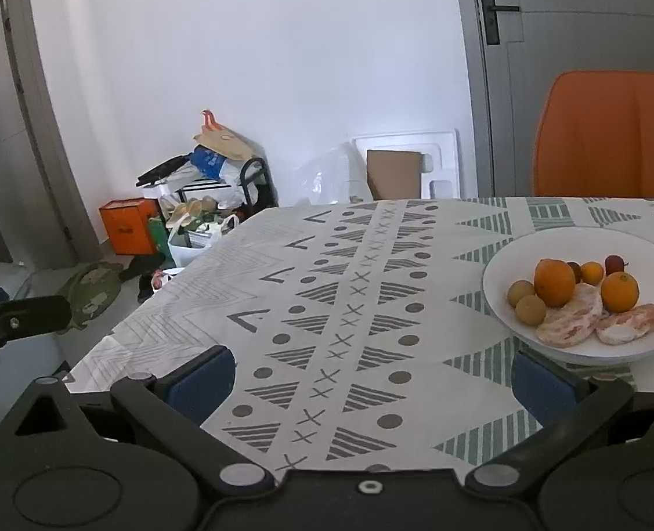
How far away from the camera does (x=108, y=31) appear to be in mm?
2073

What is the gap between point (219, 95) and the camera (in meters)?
2.050

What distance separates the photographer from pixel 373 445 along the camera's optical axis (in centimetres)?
30.0

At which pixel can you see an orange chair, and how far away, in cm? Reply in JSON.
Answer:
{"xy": [643, 136], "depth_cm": 67.8}

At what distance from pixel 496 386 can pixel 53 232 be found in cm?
317.3

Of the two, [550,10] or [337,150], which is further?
[337,150]

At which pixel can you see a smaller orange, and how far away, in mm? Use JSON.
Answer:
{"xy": [620, 291], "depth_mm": 325}

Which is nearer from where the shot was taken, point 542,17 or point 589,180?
point 589,180

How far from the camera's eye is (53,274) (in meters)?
2.747

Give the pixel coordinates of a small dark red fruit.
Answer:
[614,264]

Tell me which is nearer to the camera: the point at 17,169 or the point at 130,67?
the point at 130,67

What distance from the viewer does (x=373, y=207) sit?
26.53 inches

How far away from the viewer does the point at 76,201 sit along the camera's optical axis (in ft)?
8.412

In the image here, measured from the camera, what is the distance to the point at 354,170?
1848mm

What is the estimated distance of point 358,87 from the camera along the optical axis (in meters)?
1.796

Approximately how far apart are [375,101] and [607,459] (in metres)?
1.907

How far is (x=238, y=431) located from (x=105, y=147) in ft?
8.976

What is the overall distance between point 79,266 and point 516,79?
2.934 meters

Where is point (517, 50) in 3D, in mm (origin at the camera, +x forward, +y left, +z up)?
(1452, -741, 854)

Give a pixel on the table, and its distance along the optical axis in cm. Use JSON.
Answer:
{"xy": [358, 304], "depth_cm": 45.9}

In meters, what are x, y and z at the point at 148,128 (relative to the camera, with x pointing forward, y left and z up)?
(2.320, 1.068, 0.787)
